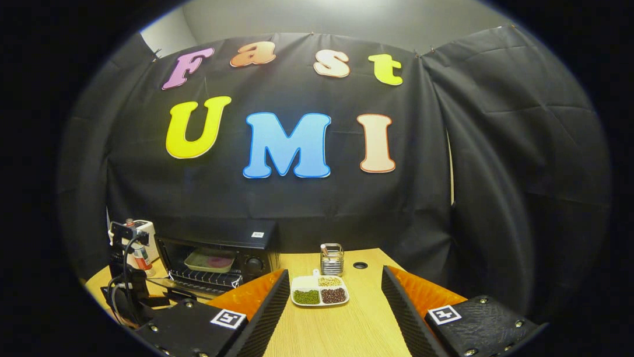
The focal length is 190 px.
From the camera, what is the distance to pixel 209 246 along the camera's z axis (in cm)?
36.0

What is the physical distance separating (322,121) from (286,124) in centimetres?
14.3

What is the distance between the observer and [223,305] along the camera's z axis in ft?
0.24

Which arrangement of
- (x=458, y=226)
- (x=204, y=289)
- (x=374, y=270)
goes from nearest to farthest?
(x=204, y=289)
(x=374, y=270)
(x=458, y=226)

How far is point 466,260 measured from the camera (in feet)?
1.96

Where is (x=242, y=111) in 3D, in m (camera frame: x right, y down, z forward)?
(-0.308, -0.318, 0.685)

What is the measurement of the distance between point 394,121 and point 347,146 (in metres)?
0.28

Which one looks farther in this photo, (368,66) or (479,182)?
(368,66)

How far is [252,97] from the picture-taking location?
0.69 meters

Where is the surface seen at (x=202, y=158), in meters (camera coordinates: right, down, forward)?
(-0.473, -0.100, 0.666)

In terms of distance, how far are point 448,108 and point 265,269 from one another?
1087 millimetres

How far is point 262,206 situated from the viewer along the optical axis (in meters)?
0.69

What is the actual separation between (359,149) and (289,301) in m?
0.66

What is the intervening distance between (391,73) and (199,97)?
3.157 ft

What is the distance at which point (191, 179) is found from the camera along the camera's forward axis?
2.157 feet

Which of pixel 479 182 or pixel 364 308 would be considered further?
pixel 479 182

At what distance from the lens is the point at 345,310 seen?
0.34 metres

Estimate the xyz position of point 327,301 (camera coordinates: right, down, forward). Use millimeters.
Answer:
(19, 342, 368)

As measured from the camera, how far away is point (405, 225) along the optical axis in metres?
0.76

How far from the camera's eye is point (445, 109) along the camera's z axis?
2.430ft

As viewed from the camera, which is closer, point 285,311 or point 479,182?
point 285,311

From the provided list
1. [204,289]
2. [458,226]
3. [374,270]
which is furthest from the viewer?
[458,226]

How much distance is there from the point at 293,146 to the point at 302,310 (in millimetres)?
608
